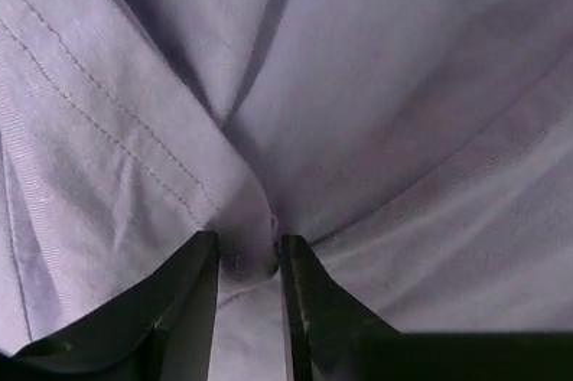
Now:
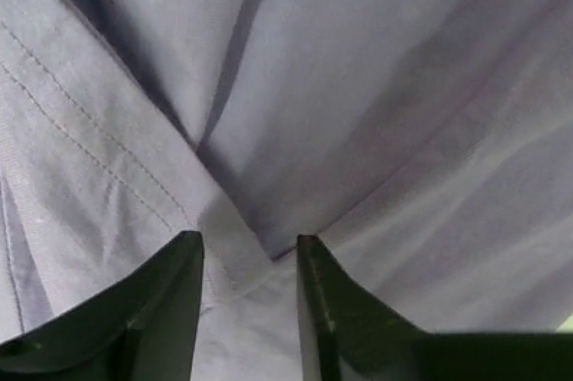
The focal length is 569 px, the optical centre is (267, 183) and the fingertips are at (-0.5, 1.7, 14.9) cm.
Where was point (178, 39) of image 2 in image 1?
out of view
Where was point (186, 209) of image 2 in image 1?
[208, 190]
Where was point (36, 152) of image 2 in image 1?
[39, 122]
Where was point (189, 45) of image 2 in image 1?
[221, 3]
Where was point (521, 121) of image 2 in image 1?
out of view
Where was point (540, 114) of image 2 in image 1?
out of view
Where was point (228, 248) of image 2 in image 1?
[251, 235]
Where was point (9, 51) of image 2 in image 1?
[7, 3]
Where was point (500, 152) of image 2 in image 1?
[572, 137]
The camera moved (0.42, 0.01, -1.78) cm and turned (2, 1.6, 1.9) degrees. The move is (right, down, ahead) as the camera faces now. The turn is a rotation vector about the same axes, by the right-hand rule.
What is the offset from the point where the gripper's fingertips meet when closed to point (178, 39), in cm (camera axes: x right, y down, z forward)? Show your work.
Match in image 1: out of view, so can't triangulate
Estimated depth ≈ 13.1 cm
Right of the camera = (x - centre x) × depth / focal length = (178 - 267) × 13.1 / 569 = -2.0 cm
Down from the camera = (y - centre y) × depth / focal length = (39 - 183) × 13.1 / 569 = -3.3 cm
Offset = (right, down, depth) - fingertips = (-2.0, -3.3, 13.1) - (-0.5, 1.7, 14.9) = (-1.5, -5.0, -1.8) cm
Between the fingers? no
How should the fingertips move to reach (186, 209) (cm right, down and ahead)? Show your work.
Match in image 1: (208, 190)
Lens distortion: small
Corrected for the turn = (208, 190) rotated by (-2, -1.6, -1.9) degrees = (192, 212)
Disparity in x = 192 - 186 = 6 px, too small to triangulate
Estimated depth ≈ 15.3 cm
Right of the camera = (x - centre x) × depth / focal length = (186 - 267) × 15.3 / 569 = -2.2 cm
Down from the camera = (y - centre y) × depth / focal length = (209 - 183) × 15.3 / 569 = 0.7 cm
Offset = (right, down, depth) - fingertips = (-2.2, 0.7, 15.3) - (-0.5, 1.7, 14.9) = (-1.7, -1.0, 0.4) cm
Between the fingers? maybe
